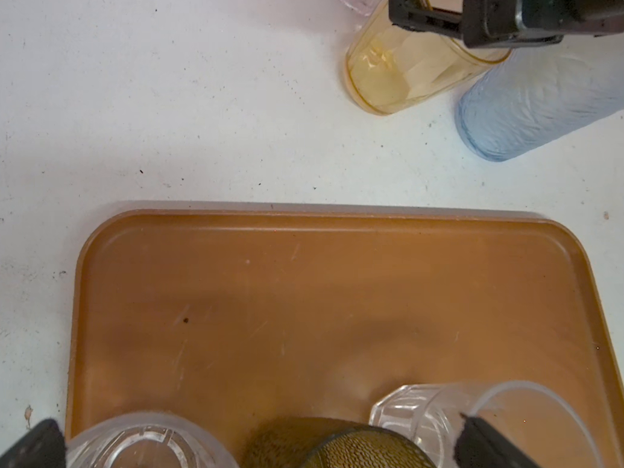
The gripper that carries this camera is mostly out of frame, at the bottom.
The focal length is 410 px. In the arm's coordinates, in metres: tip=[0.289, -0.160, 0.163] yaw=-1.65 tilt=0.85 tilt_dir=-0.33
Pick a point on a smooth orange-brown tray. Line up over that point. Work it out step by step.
Smooth orange-brown tray: pixel (242, 319)
Spot straight below the gripper: (183, 405)
Error right in the image ~ 0.033 m
Error up in the image ~ 0.044 m
Image right, in the arm's axes = (cos(yaw), sin(yaw)) = (cos(-1.65), sin(-1.65)) = (-0.079, -0.997)
Image up, in the arm's axes = (-sin(yaw), cos(yaw)) = (0.997, -0.079)
Move = error right * image right + error up * image up = 0.033 * (-0.079, -0.997) + 0.044 * (0.997, -0.079) = (0.041, -0.036) m
Goal = tip + move = (0.289, -0.160) + (0.041, -0.036) = (0.330, -0.196) m
Distance to move = sqrt(0.041**2 + (-0.036)**2) = 0.055 m
Lined up to begin with (within 0.02 m)? 0.055 >= 0.02, so no
